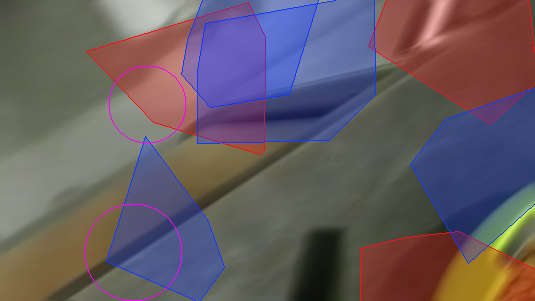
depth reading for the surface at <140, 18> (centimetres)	112.9
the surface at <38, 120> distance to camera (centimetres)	110.5
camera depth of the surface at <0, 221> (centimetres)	110.0
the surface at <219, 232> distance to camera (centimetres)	30.5
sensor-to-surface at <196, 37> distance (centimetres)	114.7
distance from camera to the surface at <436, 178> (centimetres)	32.5
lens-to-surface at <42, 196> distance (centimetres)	110.9
